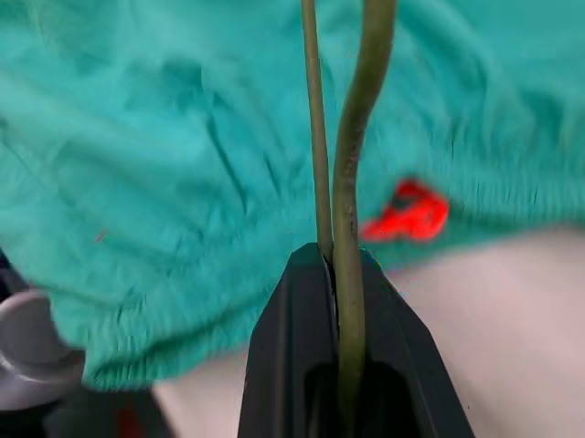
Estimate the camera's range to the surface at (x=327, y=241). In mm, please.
83 millimetres.
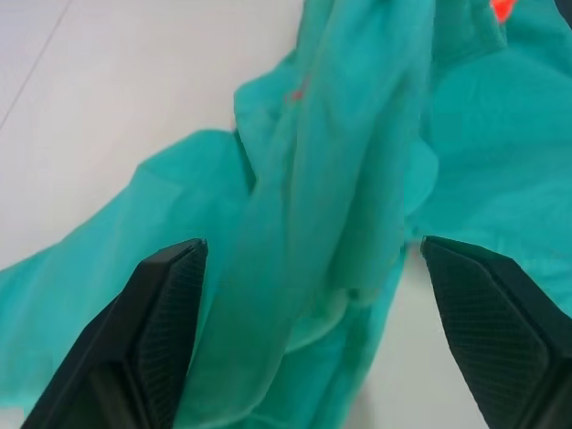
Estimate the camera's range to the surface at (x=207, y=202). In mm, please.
153 millimetres.
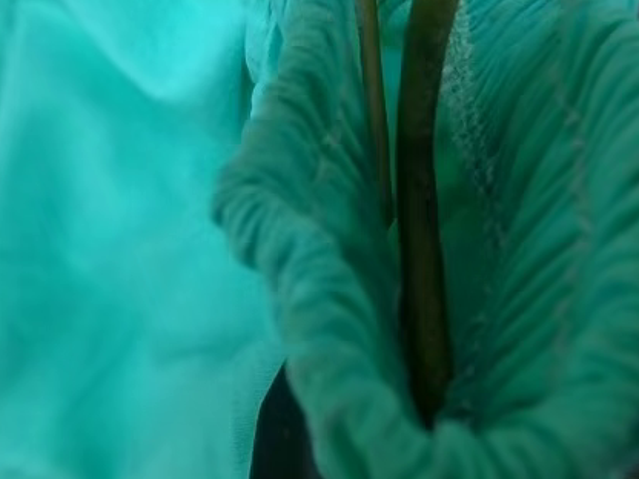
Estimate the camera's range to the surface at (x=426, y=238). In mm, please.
81 millimetres.
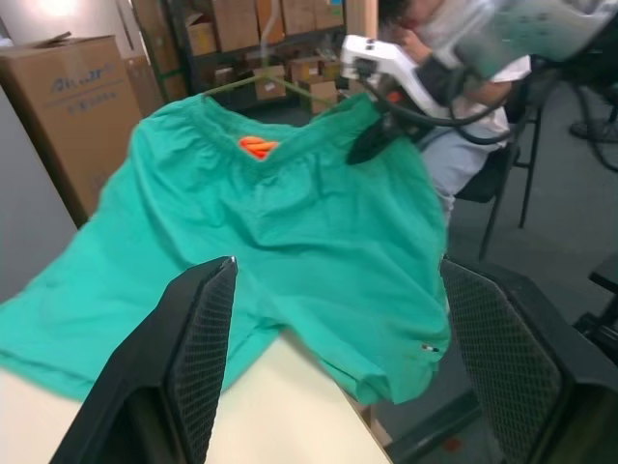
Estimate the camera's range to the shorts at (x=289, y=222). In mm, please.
408 millimetres.
